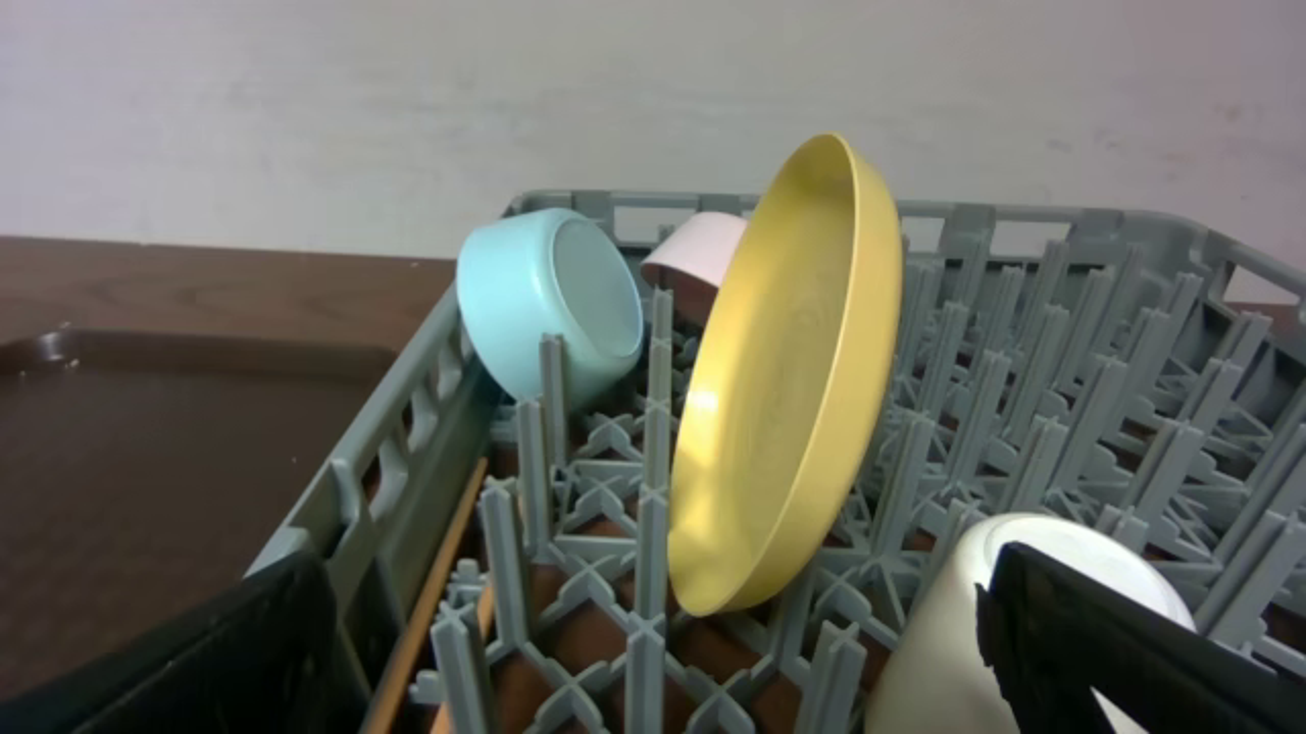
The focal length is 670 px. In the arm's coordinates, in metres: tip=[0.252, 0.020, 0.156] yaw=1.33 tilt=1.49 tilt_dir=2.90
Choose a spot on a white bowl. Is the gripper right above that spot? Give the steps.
White bowl: at (943, 649)
Spot straight below the gripper: below the image
Gap right in the image ≈ 0.084 m
Gap up in the image ≈ 0.058 m
Image right, in the arm's axes = (cos(yaw), sin(yaw)) = (cos(1.33), sin(1.33)) = (0.238, 0.971)
Image up, in the arm's axes = (-sin(yaw), cos(yaw)) = (-0.971, 0.238)
Move = gap right * image right + gap up * image up = 0.084 * (0.238, 0.971) + 0.058 * (-0.971, 0.238) = (-0.036, 0.095) m
New position = tip + move = (0.252, 0.020) + (-0.036, 0.095) = (0.216, 0.115) m
Distance to move = sqrt((-0.036)^2 + 0.095^2) = 0.102 m
Lined up (within 0.02 m)? 0.102 >= 0.02, so no
